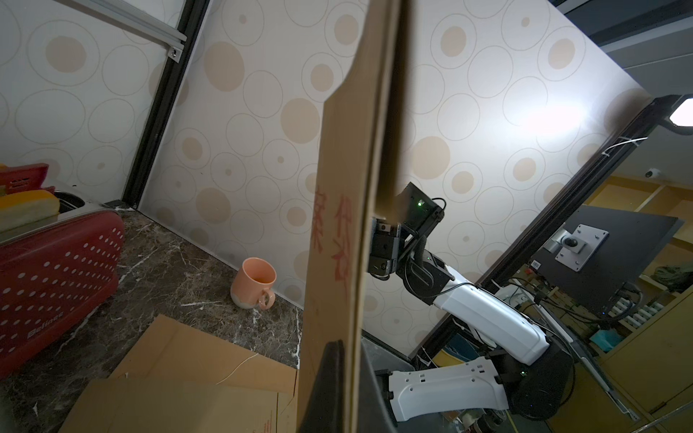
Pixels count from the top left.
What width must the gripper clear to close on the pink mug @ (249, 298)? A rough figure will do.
0.10 m wide.

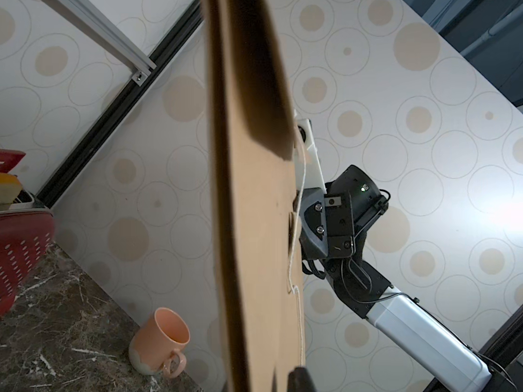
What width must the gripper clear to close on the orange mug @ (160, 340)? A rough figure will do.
0.10 m wide.

